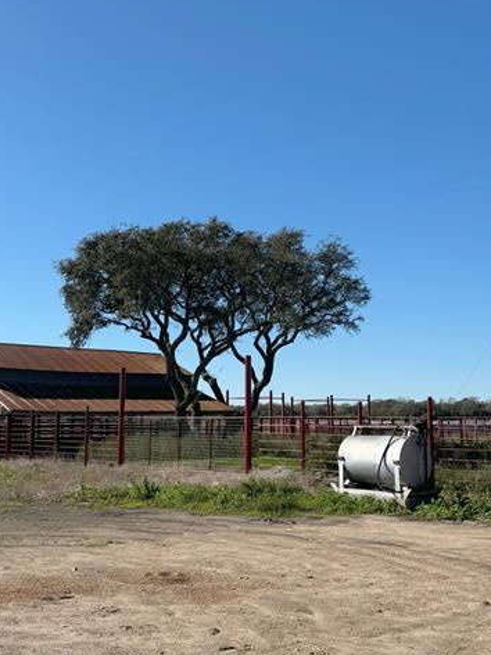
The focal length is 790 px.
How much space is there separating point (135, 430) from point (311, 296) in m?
24.4

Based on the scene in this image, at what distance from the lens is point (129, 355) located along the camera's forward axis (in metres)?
62.1

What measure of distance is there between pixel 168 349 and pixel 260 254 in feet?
26.0

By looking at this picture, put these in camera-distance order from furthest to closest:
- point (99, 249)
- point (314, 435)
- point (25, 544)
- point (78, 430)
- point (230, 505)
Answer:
point (99, 249) > point (78, 430) > point (314, 435) > point (230, 505) > point (25, 544)

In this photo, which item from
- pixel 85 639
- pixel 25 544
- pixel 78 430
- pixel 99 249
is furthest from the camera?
pixel 99 249

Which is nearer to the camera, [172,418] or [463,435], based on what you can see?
[463,435]

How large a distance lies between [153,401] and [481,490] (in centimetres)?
4313

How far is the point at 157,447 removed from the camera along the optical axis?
2594 centimetres

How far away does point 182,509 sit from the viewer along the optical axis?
16551 mm

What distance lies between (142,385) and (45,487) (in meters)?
38.3

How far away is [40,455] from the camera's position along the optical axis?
104 ft

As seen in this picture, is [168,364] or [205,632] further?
[168,364]

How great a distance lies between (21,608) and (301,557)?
14.1 feet

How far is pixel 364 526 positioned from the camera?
13.7 metres

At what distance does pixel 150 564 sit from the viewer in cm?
1003

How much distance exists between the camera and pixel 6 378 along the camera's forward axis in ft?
169

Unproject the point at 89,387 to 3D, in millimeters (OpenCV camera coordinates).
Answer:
(-11171, 4339, 56696)

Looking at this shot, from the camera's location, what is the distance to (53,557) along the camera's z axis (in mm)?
10580

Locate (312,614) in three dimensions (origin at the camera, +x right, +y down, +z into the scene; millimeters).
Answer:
(625, 2669, 7371)

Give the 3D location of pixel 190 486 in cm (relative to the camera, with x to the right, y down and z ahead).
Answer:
(-131, 380, 1894)

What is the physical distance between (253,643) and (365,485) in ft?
34.6

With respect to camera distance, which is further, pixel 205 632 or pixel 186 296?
pixel 186 296

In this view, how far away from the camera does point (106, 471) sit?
23.9 metres
